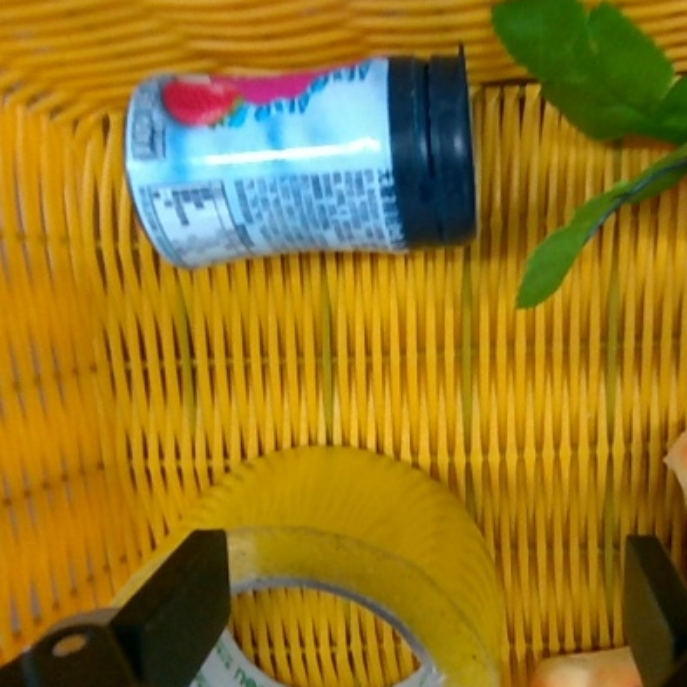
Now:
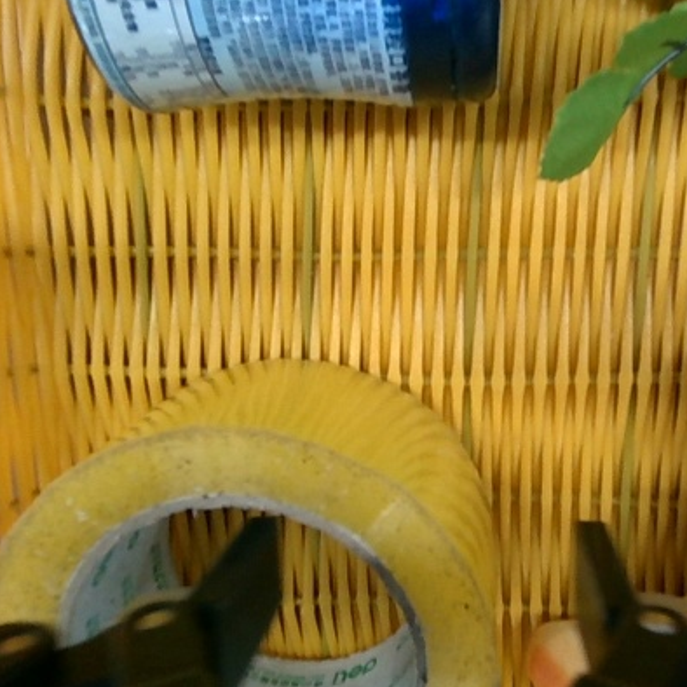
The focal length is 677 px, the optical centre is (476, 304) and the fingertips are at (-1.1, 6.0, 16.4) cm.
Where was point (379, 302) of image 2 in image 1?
[389, 395]
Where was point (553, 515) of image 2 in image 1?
[548, 565]
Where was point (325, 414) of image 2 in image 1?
[351, 502]
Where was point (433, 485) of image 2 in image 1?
[443, 547]
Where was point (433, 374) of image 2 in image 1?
[438, 453]
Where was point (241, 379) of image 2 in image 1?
[277, 468]
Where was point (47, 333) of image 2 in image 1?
[110, 435]
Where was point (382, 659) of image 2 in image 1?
out of view
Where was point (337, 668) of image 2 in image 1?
out of view
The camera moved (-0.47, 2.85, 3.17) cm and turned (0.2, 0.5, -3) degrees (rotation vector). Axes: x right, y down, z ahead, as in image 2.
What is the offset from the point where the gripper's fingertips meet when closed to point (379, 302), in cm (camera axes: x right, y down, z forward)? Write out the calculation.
In image 1: (389, 395)
Lens distortion: small
Without the rotation = (389, 395) rotated by (-0.2, -0.5, 3) degrees = (378, 393)
Disparity in y = 393 - 302 = 91 px
Pixels from centre = 393 - 304 = 89 px
Depth = (focal length · move down - pixels from centre · move ahead) / disparity = (677 · 2.85 - 89 · 3.17) / 91 = (1929.45 - 282.13) / 91 = 1647.32 / 91 = 18.1 cm
Right of the camera = (x - centre x) · depth / focal length = (379 - 476) · 18.1 / 677 = -2.6 cm
Down from the camera = (y - centre y) · depth / focal length = (302 - 304) · 18.1 / 677 = -0.1 cm
From the fingertips = (right, down, depth) - fingertips = (-2.6, -0.1, 18.1) - (-1.1, 6.0, 16.4) = (-1.5, -6.1, 1.7) cm
Would the fingertips close on that exact spot? no
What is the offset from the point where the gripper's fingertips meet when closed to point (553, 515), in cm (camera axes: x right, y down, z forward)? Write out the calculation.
In image 1: (548, 565)
Lens distortion: small
Without the rotation = (548, 565) rotated by (-0.2, -0.5, 3) degrees = (528, 571)
Disparity in y = 571 - 515 = 56 px
Pixels from centre = 571 - 304 = 267 px
Depth = (focal length · move down - pixels from centre · move ahead) / disparity = (677 · 2.85 - 267 · 3.17) / 56 = (1929.45 - 846.39) / 56 = 1083.06 / 56 = 19.3 cm
Right of the camera = (x - centre x) · depth / focal length = (553 - 476) · 19.3 / 677 = 2.2 cm
Down from the camera = (y - centre y) · depth / focal length = (515 - 304) · 19.3 / 677 = 6.0 cm
From the fingertips = (right, down, depth) - fingertips = (2.2, 6.0, 19.3) - (-1.1, 6.0, 16.4) = (3.3, 0.0, 2.9) cm
Would the fingertips close on that exact spot? no
